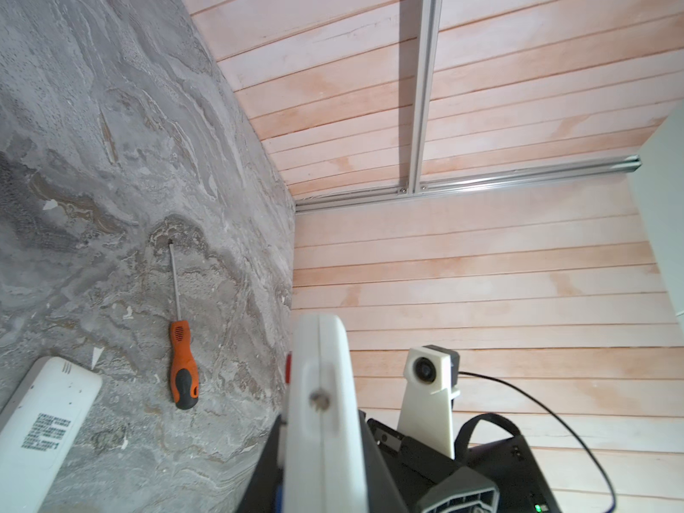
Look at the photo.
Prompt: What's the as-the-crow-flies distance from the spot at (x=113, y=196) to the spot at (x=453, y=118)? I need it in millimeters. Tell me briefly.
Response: They're about 695 mm apart.

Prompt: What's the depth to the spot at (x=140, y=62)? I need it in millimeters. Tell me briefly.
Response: 334 mm from the camera.

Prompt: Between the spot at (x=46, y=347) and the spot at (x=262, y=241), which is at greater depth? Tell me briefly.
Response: The spot at (x=262, y=241) is more distant.

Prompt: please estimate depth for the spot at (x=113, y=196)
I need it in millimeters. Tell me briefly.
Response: It's roughly 283 mm from the lens.

